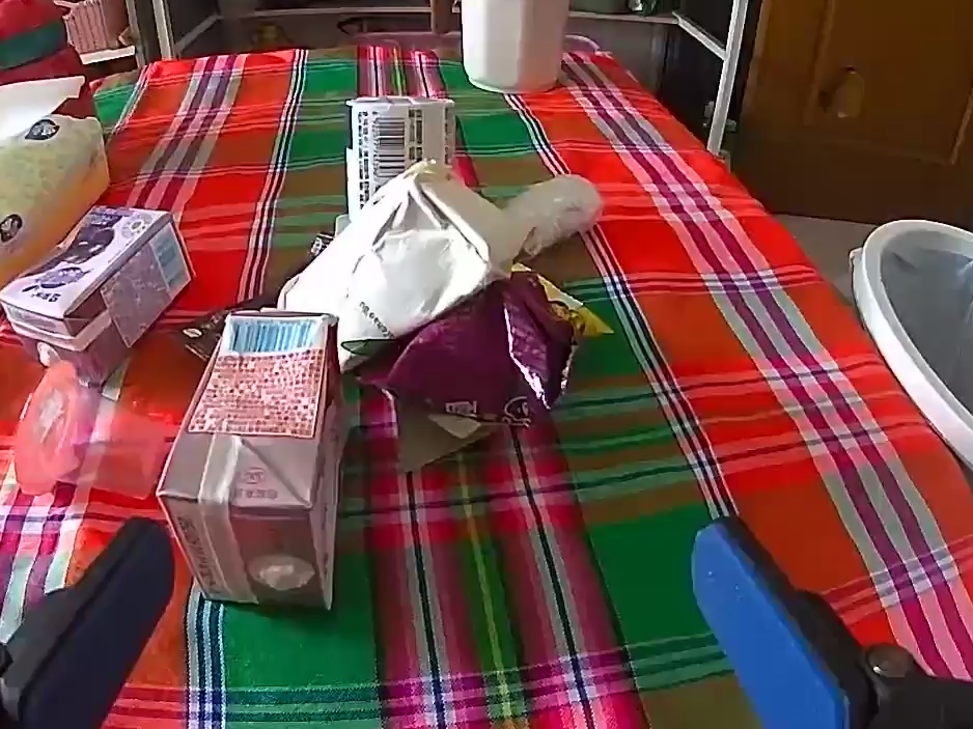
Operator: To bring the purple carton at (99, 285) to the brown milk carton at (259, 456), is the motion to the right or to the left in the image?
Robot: right
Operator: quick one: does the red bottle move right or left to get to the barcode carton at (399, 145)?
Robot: right
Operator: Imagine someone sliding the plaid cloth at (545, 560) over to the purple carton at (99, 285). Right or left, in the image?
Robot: left
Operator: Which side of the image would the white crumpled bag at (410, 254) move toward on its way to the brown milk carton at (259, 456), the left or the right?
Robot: left
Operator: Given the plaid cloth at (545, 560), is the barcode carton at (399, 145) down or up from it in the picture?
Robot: up
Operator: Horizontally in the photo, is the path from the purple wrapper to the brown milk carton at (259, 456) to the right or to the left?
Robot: left
